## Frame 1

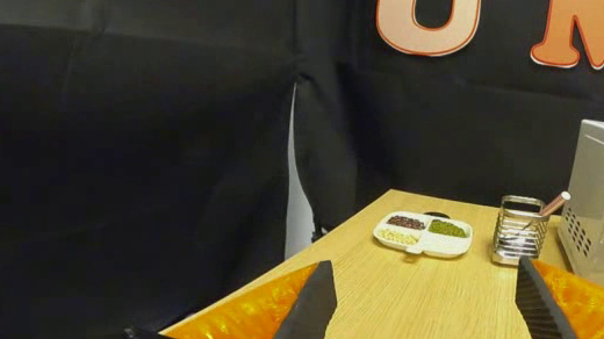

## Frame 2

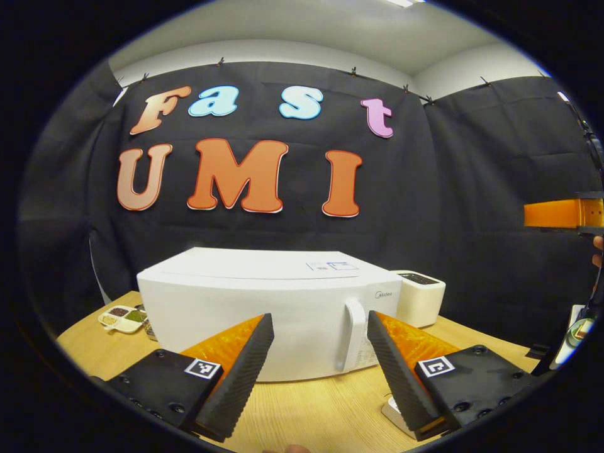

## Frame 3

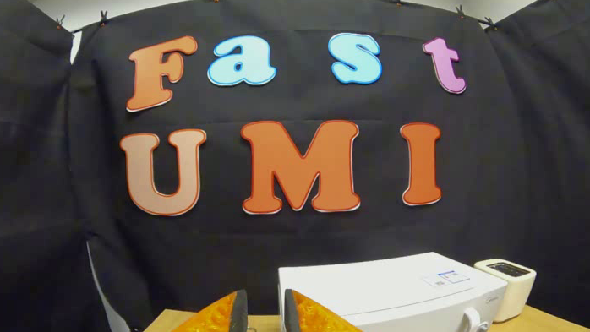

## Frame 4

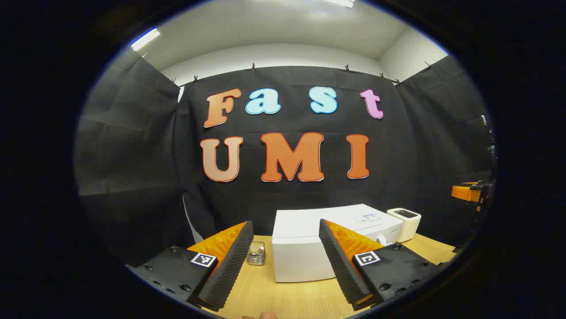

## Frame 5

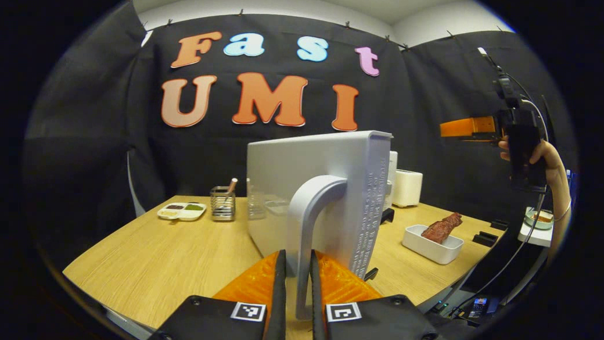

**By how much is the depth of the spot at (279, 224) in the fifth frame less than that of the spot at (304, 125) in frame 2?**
0.499 meters.

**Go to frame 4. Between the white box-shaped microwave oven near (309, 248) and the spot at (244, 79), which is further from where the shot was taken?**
The spot at (244, 79).

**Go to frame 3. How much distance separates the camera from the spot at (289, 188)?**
0.774 meters.

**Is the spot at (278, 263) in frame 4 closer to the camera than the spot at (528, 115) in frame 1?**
Yes.

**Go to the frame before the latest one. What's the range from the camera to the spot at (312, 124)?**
0.764 meters.

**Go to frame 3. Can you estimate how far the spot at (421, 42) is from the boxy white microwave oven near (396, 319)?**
1.023 meters.

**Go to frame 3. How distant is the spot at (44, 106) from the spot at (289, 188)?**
0.904 meters.

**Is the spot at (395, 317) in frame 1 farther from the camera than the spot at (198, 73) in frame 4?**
No.

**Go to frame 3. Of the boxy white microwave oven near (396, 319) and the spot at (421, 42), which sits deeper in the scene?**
The spot at (421, 42).

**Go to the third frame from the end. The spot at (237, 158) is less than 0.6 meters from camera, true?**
No.

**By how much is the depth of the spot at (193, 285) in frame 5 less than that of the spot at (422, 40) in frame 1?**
0.611 meters.

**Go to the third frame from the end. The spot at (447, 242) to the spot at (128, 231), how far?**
1.091 meters.

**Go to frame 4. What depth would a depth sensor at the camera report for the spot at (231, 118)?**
0.823 meters.

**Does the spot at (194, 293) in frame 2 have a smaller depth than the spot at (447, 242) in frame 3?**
Yes.

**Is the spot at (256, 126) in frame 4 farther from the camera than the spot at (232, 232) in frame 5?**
Yes.

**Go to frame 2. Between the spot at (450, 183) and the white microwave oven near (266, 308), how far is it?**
1.068 meters.

